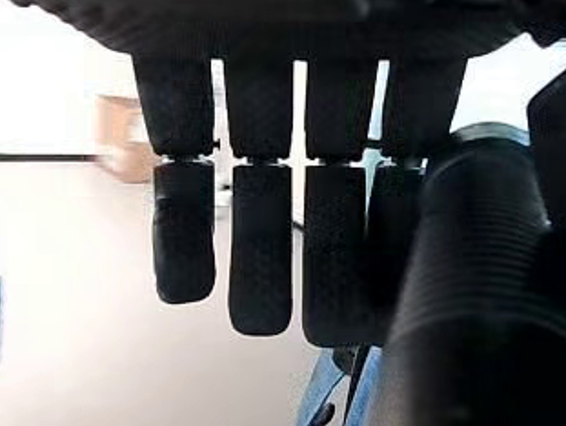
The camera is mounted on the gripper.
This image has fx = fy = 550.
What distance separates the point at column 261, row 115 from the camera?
~114 millimeters.
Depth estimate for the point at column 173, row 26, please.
~78 millimeters.
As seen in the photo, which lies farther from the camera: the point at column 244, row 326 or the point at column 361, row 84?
The point at column 244, row 326.
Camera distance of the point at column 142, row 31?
~81 millimeters.
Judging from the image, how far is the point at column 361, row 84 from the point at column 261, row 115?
~23 millimeters.
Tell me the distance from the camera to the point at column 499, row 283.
~62 millimeters.
